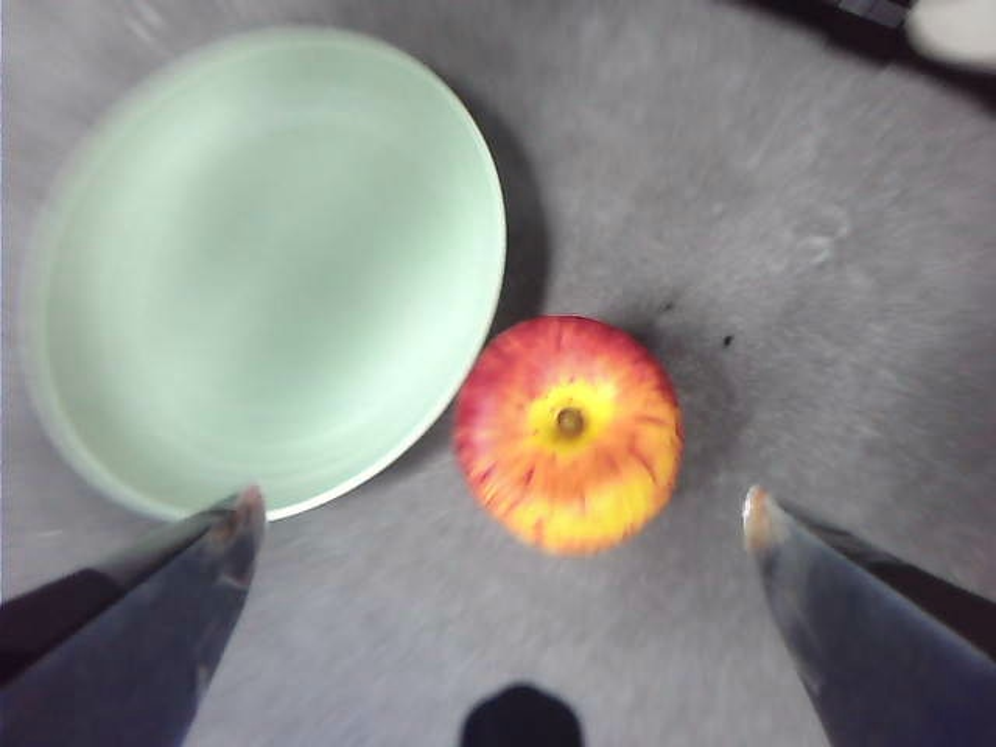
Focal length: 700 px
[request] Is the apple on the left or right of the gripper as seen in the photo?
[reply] right
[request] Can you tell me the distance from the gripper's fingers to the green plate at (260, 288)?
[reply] 8.0 inches
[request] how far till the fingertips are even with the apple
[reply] 2.5 inches
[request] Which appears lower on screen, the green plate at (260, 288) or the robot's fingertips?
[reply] the robot's fingertips
